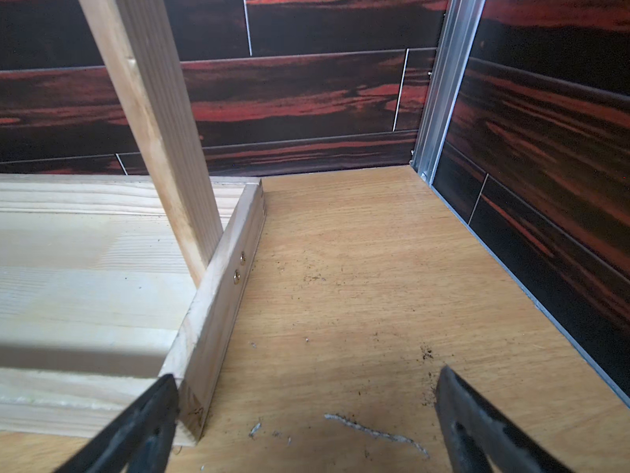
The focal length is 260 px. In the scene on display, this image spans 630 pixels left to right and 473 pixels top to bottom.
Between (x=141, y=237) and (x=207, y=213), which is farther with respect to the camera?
(x=141, y=237)

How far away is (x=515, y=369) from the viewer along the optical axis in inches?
8.12

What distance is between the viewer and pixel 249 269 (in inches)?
10.60

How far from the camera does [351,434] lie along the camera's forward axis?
17.1 centimetres

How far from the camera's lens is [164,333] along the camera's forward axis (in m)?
0.211

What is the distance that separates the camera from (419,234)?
1.074 ft

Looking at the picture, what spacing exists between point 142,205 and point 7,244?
0.148 meters

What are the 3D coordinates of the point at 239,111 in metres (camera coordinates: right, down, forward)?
(-0.115, -0.177, 0.394)

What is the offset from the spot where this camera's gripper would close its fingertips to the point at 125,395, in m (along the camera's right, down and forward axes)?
(-0.098, 0.030, 0.042)

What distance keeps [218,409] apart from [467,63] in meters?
0.483

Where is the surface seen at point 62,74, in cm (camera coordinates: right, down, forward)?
(-33.7, -20.1, 33.3)

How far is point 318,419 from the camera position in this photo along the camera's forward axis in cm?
17.7

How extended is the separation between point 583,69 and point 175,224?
1.225 ft

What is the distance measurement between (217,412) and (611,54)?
0.406 meters

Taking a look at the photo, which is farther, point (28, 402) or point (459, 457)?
point (28, 402)

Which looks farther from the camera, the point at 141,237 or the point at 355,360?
the point at 141,237

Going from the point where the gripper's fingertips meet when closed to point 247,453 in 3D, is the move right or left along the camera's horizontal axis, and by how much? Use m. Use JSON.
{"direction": "left", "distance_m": 0.037}

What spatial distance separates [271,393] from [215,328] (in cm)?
5.8

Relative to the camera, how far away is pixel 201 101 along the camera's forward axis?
37.7 centimetres

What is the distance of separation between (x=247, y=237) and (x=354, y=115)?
275 mm

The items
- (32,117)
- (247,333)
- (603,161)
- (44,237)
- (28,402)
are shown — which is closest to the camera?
(28,402)

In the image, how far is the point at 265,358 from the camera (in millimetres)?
205

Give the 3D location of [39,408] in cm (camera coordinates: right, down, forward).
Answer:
(-15.7, 9.1, 14.3)

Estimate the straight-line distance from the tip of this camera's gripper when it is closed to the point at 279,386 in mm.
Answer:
111

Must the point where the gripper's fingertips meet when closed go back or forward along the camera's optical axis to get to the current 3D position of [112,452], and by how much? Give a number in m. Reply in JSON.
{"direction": "back", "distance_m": 0.028}

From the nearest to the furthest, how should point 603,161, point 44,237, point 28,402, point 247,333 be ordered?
point 28,402 → point 247,333 → point 603,161 → point 44,237

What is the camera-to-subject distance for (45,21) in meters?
0.301
